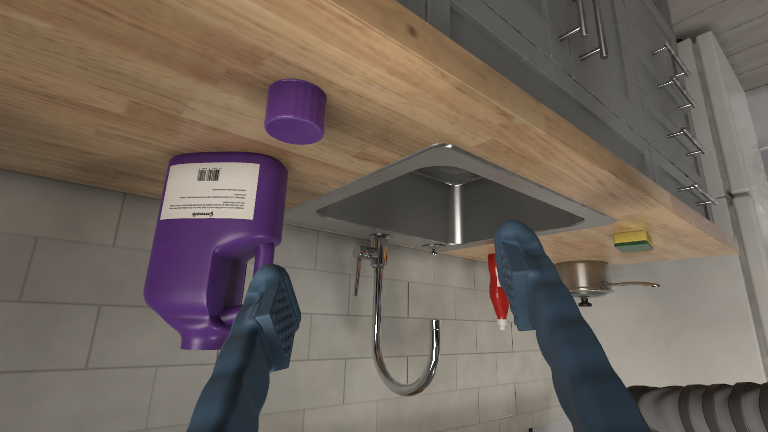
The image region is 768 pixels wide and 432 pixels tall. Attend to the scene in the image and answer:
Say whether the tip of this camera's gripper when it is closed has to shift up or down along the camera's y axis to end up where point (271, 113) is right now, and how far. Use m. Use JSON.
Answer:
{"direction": "up", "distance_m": 0.121}

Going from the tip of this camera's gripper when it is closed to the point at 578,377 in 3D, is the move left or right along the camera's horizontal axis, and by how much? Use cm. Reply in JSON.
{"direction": "right", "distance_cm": 4.1}

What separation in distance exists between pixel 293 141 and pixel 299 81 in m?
0.062

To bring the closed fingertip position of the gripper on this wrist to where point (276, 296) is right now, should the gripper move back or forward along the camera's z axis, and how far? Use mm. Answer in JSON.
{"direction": "back", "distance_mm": 22}

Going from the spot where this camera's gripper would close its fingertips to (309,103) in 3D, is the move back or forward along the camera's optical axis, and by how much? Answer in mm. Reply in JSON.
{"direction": "forward", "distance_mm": 177}

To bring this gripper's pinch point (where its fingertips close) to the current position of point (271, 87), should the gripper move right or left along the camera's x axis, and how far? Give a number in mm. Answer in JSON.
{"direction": "left", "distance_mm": 110}

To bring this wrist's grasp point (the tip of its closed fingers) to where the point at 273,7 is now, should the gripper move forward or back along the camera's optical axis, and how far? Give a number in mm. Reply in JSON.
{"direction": "forward", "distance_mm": 98}

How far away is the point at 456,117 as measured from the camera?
0.410 meters

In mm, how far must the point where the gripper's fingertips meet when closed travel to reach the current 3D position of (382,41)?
209

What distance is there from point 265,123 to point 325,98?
0.208 ft

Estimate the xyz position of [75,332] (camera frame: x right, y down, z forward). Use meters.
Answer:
(-0.496, 0.187, 0.613)

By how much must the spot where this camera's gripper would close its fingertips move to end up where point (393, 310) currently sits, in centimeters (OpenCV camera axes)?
(2.1, 22.9, 85.9)

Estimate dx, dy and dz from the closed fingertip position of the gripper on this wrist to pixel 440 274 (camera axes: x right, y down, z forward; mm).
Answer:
(170, 154, 1003)

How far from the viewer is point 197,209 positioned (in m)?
0.485

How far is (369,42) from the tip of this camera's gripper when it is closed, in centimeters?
21.0

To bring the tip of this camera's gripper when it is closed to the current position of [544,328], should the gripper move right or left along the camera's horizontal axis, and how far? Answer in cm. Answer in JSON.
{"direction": "right", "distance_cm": 4.4}

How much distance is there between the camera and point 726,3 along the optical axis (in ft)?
4.435

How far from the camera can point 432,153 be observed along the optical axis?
490 mm

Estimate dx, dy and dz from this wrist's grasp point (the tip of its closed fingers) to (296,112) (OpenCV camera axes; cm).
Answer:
(-8.3, -12.0, 16.9)

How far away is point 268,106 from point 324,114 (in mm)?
52
